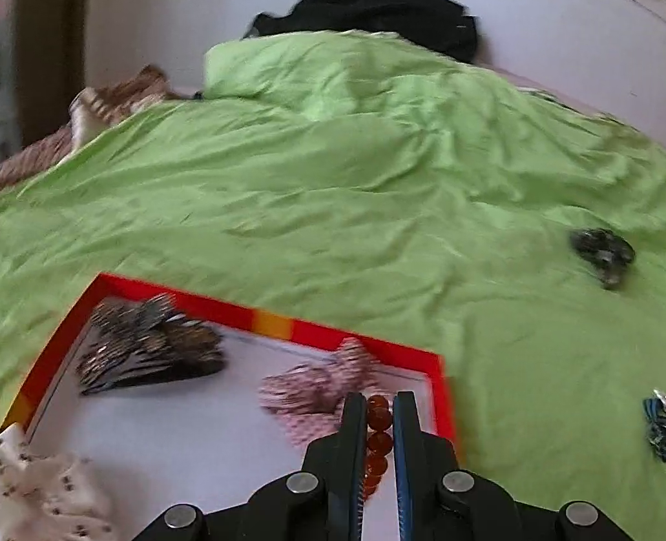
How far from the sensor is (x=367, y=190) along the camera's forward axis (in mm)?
502

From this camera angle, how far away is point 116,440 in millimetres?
196

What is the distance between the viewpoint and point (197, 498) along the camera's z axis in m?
0.18

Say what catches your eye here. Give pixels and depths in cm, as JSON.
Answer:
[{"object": "red-rimmed tray", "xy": [281, 322], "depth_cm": 27.4}]

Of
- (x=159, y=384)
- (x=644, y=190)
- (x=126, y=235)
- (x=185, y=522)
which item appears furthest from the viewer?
(x=644, y=190)

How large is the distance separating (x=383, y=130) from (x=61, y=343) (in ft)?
1.51

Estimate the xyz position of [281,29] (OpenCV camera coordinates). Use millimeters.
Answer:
(-105, -441, 627)

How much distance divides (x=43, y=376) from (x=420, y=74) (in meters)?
0.61

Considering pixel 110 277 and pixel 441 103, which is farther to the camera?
pixel 441 103

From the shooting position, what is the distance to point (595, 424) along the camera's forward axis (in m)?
0.27

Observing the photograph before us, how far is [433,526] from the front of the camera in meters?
0.06

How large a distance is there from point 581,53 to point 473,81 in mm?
387

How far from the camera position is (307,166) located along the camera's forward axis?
47.4cm

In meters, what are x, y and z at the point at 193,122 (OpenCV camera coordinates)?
(-0.194, -0.203, 0.495)

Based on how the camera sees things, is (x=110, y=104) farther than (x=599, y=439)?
Yes

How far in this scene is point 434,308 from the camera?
35.3cm

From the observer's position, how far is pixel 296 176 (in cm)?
46.8

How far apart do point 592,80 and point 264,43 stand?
0.70 metres
